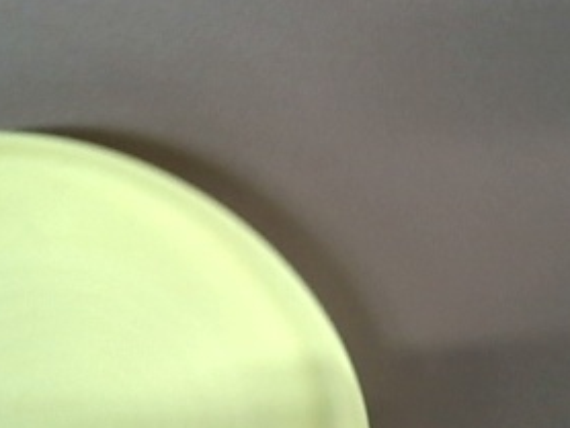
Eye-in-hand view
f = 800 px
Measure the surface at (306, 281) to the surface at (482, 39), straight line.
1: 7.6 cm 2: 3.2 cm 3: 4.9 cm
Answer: 1
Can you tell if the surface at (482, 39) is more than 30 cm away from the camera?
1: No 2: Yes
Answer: 1
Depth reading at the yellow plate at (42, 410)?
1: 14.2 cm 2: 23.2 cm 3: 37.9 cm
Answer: 2
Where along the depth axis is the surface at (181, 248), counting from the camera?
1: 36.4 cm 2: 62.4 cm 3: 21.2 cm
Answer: 3
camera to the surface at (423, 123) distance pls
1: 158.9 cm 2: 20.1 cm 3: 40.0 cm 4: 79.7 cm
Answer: 2
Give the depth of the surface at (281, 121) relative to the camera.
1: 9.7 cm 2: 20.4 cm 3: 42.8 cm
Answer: 2
